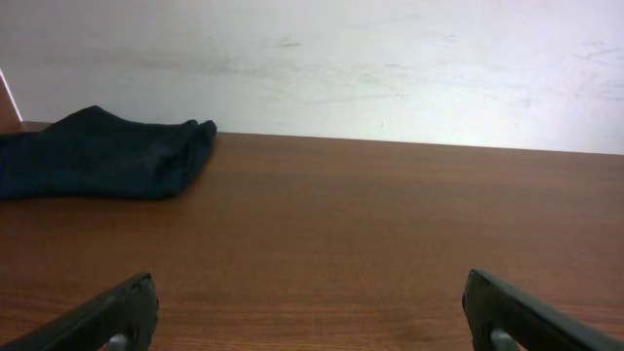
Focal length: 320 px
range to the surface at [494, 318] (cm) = 8.0
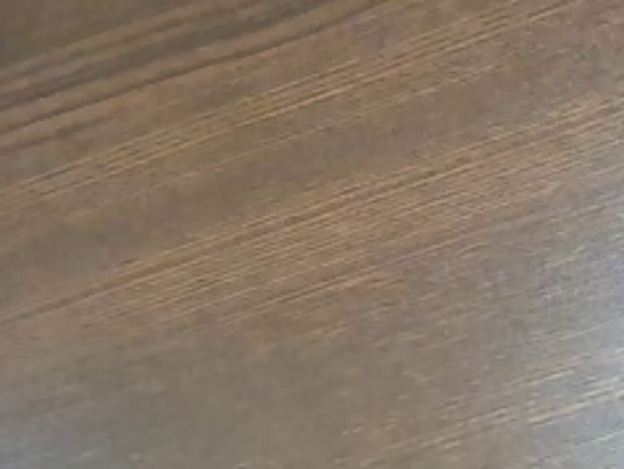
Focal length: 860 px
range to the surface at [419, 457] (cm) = 36.1
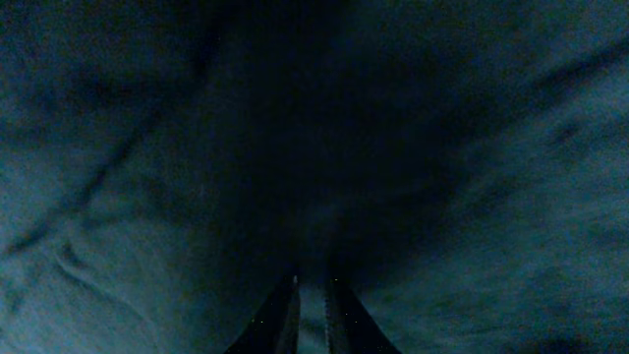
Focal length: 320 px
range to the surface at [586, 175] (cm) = 7.3
